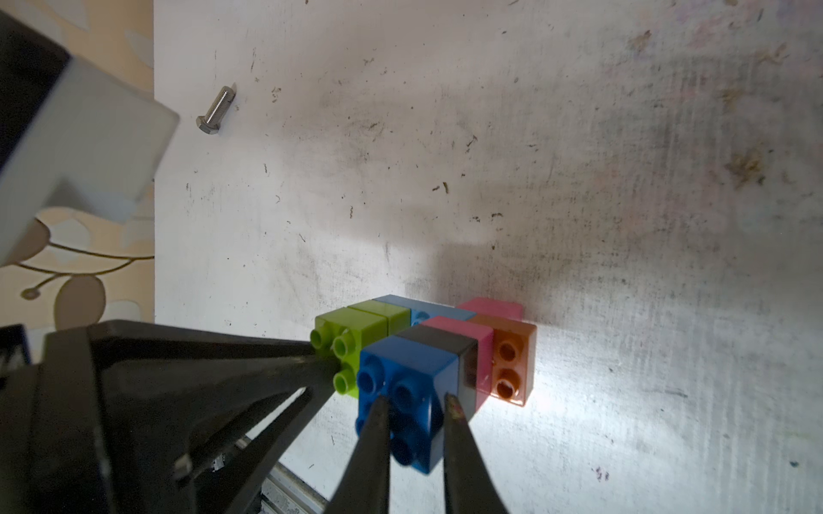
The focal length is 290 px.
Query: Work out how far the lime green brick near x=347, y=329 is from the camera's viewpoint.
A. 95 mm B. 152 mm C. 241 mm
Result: B. 152 mm
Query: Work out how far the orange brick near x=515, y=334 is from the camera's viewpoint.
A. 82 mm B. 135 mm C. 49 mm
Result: B. 135 mm
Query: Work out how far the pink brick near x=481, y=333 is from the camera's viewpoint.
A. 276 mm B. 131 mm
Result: B. 131 mm
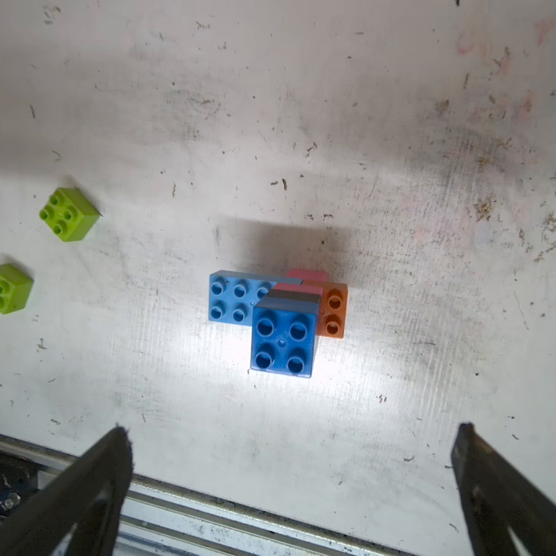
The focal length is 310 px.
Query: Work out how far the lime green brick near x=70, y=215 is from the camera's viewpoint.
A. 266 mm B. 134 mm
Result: A. 266 mm
